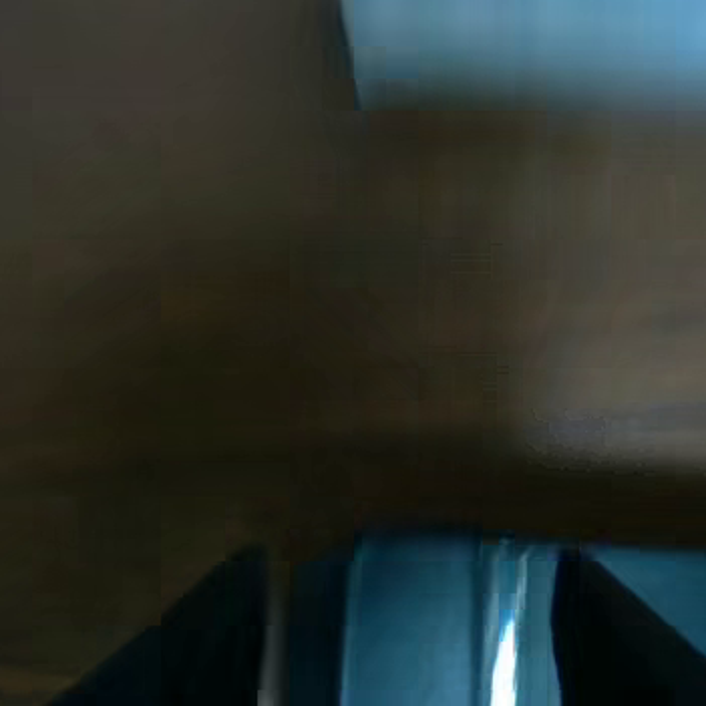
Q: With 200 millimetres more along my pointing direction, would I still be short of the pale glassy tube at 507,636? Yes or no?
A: no
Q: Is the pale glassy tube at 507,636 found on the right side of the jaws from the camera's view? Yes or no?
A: yes
